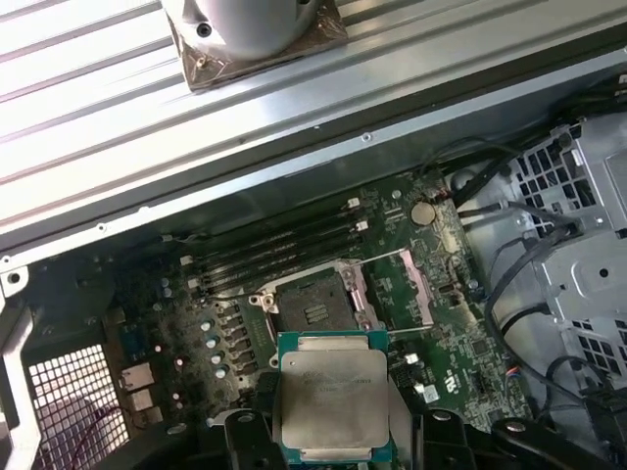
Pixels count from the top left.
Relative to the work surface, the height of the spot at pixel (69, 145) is 0 centimeters.
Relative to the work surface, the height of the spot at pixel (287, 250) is 2 centimeters.
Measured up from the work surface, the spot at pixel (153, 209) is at 16 centimeters.
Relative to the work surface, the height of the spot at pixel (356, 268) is 3 centimeters.
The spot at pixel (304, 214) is 2 centimeters above the work surface.
